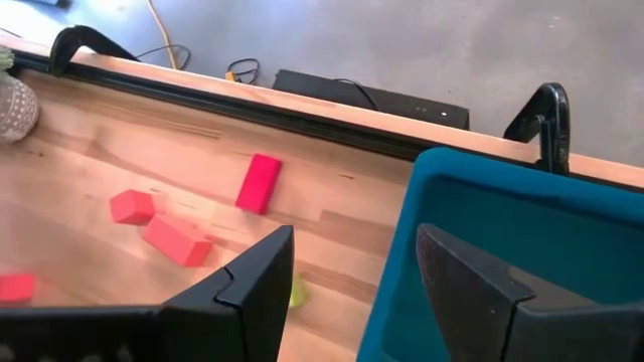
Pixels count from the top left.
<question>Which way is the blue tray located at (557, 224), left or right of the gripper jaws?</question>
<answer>right</answer>
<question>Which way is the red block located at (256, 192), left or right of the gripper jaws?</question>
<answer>left</answer>
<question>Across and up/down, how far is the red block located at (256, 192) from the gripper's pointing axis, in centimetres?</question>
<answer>8.5 to the left, then 7.3 down</answer>
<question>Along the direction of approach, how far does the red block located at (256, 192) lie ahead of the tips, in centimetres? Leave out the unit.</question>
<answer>21.6</answer>
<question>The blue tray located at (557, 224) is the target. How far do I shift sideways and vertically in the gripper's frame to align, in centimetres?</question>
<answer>18.8 to the right, then 7.6 down</answer>
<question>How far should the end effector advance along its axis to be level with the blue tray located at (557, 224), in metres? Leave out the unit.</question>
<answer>0.153</answer>
